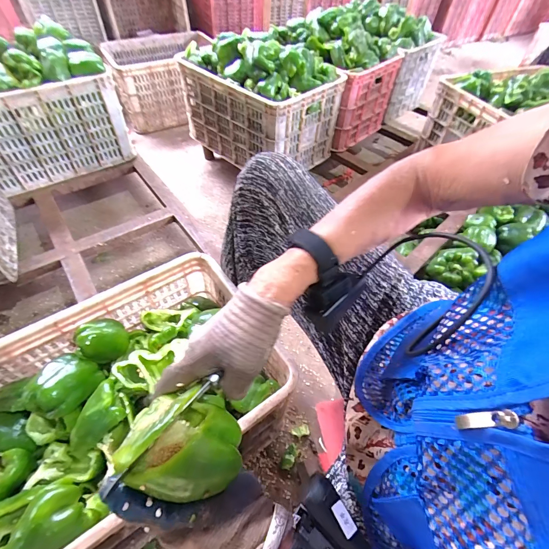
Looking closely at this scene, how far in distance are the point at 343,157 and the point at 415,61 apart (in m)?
0.57

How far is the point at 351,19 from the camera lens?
1174mm

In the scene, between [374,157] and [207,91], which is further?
[374,157]

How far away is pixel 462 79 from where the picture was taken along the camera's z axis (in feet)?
3.47

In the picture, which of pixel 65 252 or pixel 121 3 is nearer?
pixel 65 252

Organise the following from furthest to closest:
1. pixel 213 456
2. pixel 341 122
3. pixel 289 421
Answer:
1. pixel 341 122
2. pixel 289 421
3. pixel 213 456

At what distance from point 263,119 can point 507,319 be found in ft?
2.90

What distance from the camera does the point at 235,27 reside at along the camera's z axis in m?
1.60

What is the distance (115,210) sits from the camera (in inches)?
44.18

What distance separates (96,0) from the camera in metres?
1.33

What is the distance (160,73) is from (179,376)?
1450 mm

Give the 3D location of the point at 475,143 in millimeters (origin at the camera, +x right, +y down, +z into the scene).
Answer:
(174, -114, 271)

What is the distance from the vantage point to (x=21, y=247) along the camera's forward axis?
1007 mm

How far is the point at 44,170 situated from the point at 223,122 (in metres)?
0.59

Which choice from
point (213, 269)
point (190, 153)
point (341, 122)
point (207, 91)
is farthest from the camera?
point (190, 153)

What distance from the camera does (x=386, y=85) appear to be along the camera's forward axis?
4.106 ft

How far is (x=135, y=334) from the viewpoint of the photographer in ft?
2.01

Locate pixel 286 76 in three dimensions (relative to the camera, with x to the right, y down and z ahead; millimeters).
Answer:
(35, -584, 923)

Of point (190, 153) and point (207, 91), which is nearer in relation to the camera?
point (207, 91)

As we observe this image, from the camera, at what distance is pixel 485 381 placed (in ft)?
0.62

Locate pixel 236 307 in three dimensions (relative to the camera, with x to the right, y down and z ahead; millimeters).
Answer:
(-35, 31, 288)

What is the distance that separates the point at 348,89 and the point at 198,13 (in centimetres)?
105.0

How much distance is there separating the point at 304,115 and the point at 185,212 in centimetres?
48.3
